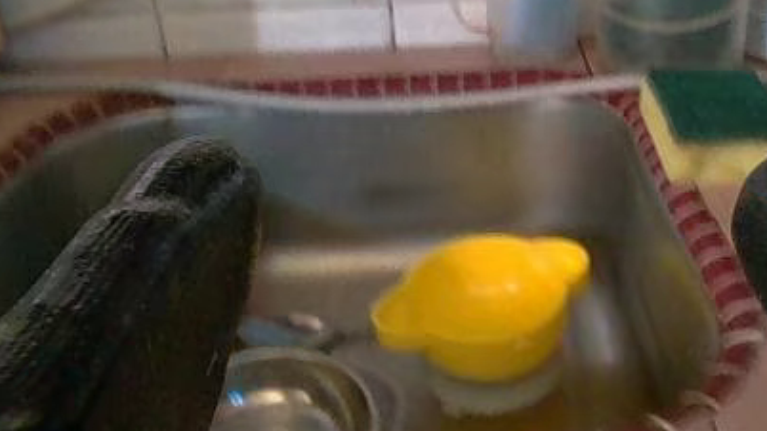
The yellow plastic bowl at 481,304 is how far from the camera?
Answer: 50.1 centimetres
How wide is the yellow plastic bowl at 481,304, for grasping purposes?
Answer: 12.0 centimetres
